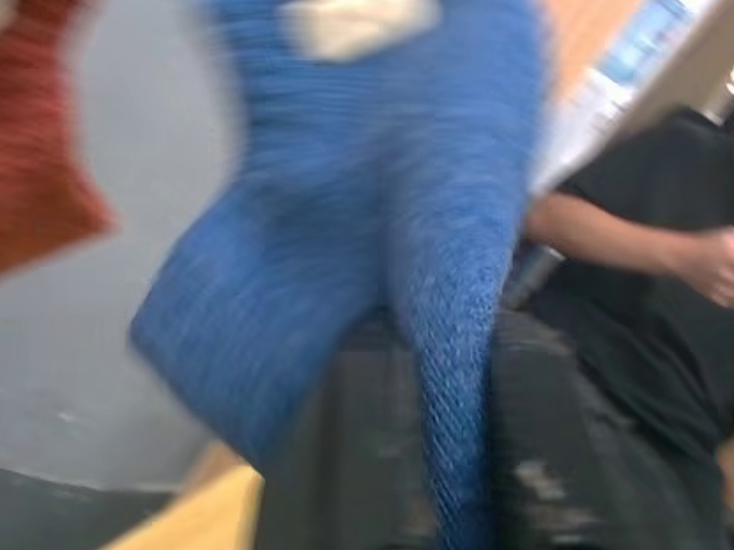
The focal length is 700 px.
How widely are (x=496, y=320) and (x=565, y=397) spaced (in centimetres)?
1.3

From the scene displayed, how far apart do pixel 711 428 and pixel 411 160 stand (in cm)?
101.0

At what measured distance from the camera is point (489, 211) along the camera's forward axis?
0.286 feet

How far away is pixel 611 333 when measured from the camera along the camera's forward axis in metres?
0.965

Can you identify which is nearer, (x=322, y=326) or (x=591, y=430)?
(x=591, y=430)

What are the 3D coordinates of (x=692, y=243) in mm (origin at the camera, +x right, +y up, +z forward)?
(414, 40, 878)

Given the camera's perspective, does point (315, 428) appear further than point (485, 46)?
No

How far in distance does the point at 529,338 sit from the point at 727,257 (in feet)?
2.854

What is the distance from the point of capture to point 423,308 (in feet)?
0.259

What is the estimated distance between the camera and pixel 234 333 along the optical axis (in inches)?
4.11

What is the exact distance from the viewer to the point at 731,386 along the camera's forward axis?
3.218ft

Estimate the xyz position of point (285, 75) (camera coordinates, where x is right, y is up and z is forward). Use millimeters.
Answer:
(-15, 37, 129)

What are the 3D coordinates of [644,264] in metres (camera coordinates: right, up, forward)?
(0.365, 0.013, 0.911)

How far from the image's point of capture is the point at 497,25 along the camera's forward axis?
11.7cm

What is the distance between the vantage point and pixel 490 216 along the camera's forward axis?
3.42 inches

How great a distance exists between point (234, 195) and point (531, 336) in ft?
0.208

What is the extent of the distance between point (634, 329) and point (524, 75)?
93.2 centimetres

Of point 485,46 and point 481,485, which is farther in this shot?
point 485,46

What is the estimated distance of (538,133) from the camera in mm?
105

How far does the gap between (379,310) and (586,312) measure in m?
0.946

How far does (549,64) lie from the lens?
0.121 metres
